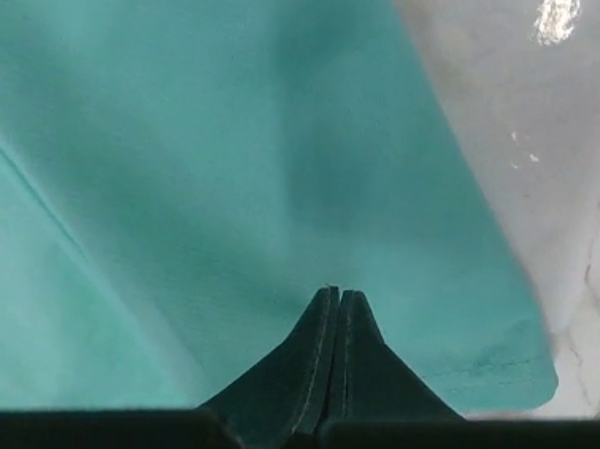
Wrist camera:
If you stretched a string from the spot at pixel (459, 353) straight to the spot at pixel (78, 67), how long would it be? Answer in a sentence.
The spot at pixel (78, 67) lies at a distance from the spot at pixel (459, 353) of about 13.0 cm.

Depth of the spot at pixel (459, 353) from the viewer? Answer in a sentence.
Relative to the camera, the spot at pixel (459, 353) sits at a depth of 18.6 cm.

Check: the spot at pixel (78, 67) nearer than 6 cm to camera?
no

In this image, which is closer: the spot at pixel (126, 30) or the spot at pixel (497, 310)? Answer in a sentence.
Between the spot at pixel (126, 30) and the spot at pixel (497, 310), the one more in the foreground is the spot at pixel (126, 30).

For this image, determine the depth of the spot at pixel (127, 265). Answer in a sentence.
Looking through the camera, the spot at pixel (127, 265) is about 17.8 cm away.

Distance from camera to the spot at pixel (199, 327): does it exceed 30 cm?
no

